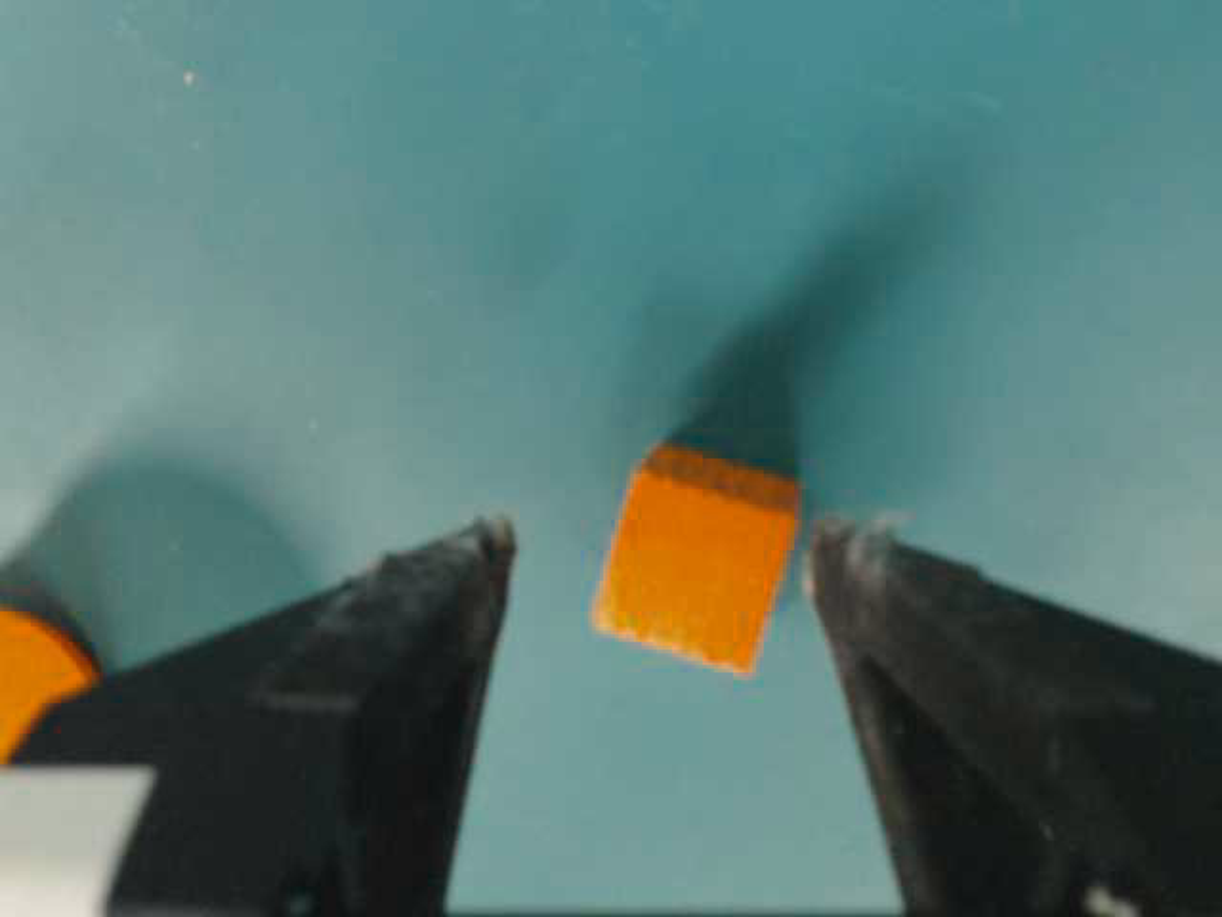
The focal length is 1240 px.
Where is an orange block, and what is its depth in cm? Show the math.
Pixel: (659, 593)
Edges: (617, 531), (781, 582)
Apparent size = √((781 − 617)² + (582 − 531)²) = 172 px
Actual size ≈ 2.1 cm
Distance = focal length × actual size ÷ apparent size = 1240 × 2.1 ÷ 172 = 15.1 cm
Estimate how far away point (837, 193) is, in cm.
16.5
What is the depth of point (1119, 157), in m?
0.157
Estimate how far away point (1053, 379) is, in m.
0.165
